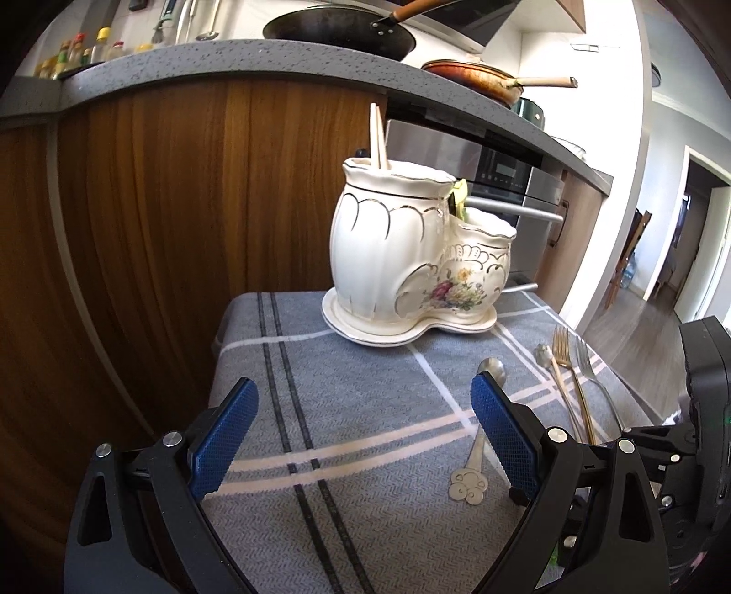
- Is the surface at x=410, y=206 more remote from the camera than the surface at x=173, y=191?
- No.
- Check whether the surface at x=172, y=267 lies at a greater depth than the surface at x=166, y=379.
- No.
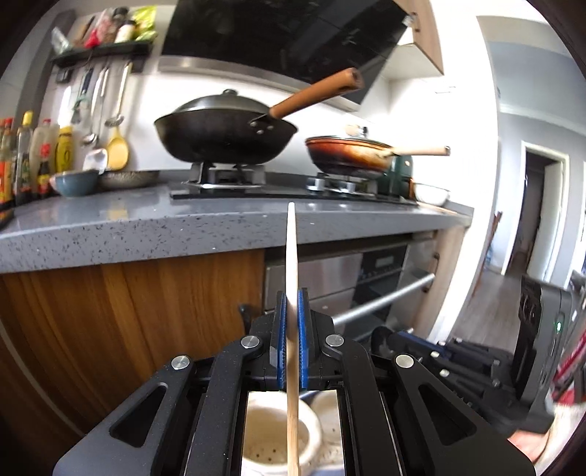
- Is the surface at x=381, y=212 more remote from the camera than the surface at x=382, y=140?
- No.
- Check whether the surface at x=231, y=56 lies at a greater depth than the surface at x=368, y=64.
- No.
